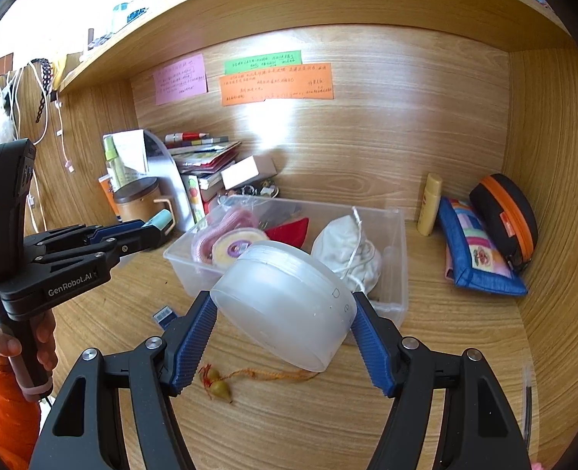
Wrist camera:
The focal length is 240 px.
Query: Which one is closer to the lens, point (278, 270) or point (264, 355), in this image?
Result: point (278, 270)
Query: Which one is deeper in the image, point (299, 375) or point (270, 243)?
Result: point (299, 375)
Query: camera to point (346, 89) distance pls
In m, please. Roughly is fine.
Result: around 0.32 meters
